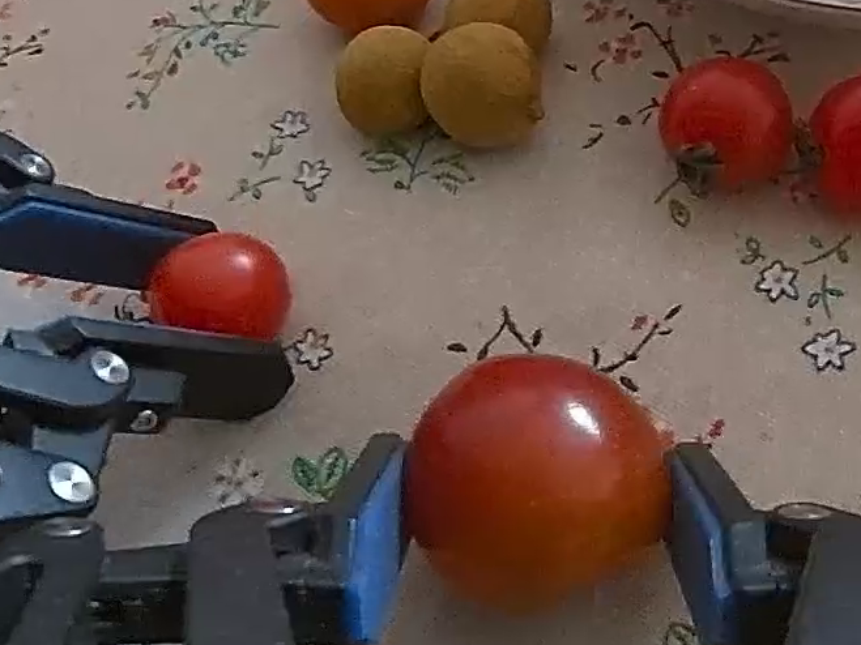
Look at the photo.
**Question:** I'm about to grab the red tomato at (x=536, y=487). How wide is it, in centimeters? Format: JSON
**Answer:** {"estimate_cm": 3.6}

